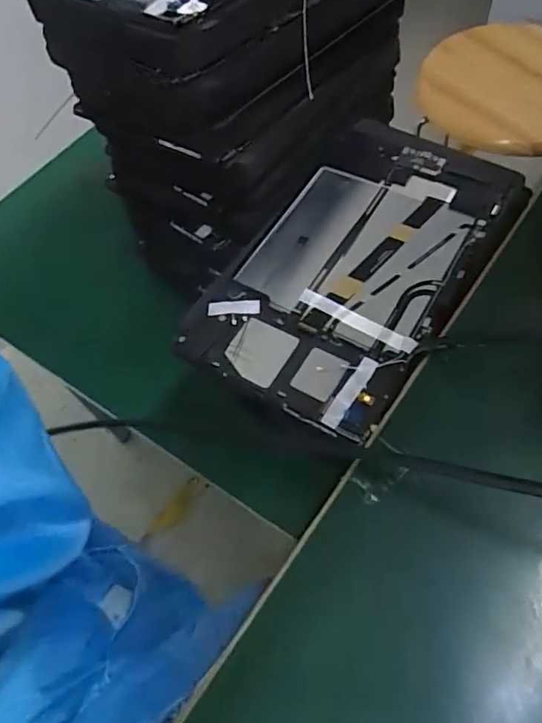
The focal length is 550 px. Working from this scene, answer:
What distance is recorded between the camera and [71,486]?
318 mm

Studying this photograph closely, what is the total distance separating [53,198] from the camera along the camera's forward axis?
2.253 ft

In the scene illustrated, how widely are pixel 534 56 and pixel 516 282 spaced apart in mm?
632

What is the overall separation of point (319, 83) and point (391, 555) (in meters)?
0.478

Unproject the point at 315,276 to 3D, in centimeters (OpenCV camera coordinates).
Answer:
(3.2, -6.1, 38.8)

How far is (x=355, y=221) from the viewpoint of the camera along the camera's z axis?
408 mm

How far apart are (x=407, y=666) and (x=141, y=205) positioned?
0.519 metres

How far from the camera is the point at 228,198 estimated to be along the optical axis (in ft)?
1.360

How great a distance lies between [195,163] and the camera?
0.386 meters

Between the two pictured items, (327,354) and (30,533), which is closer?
(30,533)

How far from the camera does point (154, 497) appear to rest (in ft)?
3.383

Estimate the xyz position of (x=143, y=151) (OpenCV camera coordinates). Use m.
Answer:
(-0.094, -0.159, 0.413)

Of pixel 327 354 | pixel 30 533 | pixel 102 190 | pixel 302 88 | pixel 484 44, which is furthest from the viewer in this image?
pixel 484 44

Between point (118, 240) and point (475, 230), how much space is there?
18.34 inches

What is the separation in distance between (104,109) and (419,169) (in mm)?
240

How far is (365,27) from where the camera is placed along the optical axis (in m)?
0.412

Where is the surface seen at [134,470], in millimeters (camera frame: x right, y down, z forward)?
(-244, 194, 1053)

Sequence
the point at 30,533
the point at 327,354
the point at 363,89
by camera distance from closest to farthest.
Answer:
the point at 30,533, the point at 327,354, the point at 363,89

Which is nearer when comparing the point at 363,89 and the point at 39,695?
the point at 39,695

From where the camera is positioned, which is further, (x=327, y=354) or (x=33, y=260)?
(x=33, y=260)

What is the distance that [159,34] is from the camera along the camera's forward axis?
0.312 m

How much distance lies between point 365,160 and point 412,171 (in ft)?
0.136

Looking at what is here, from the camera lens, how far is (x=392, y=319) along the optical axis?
36.1cm
